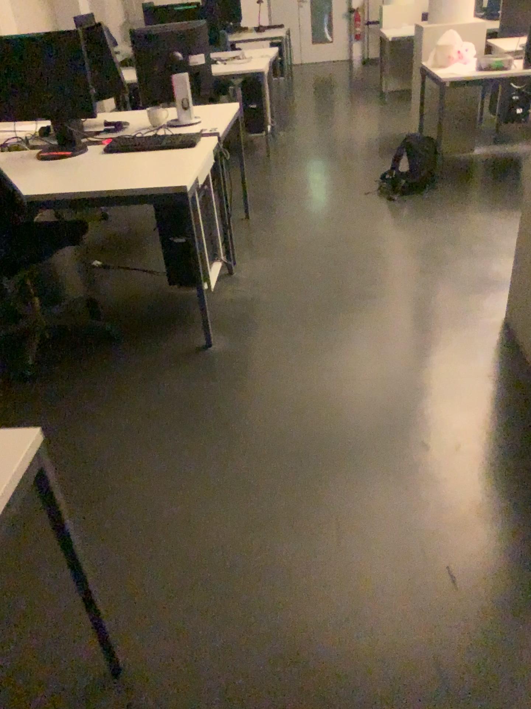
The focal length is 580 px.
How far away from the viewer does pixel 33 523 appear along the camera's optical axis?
1.75 meters

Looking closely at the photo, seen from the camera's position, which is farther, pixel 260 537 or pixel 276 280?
pixel 276 280

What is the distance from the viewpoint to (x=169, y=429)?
2.16 metres

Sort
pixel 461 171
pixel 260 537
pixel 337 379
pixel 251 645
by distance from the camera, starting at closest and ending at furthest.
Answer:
pixel 251 645
pixel 260 537
pixel 337 379
pixel 461 171

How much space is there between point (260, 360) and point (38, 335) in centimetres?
110

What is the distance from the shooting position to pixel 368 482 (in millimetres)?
1854

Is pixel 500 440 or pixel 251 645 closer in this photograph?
pixel 251 645

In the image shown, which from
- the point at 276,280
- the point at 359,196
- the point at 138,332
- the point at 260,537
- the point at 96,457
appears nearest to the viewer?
the point at 260,537

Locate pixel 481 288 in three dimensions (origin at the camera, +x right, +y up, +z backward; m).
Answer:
(1.07, 0.29, -2.88)

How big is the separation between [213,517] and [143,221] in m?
2.81

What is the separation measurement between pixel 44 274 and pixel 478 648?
114 inches

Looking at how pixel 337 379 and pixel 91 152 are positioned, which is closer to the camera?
pixel 337 379

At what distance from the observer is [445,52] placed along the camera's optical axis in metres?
4.12

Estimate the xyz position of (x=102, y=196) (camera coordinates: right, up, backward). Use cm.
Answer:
(-65, 60, -232)

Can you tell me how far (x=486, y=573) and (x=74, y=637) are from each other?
1079 mm

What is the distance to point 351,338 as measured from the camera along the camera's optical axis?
102 inches

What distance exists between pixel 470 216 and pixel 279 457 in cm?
243

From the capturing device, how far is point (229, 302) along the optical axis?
118 inches

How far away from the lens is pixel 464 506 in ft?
5.67

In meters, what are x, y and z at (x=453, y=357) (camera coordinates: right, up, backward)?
(0.78, -0.04, -2.40)

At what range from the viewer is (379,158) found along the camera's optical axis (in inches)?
196

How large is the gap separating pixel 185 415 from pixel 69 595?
0.79m

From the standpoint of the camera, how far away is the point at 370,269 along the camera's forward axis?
317 cm
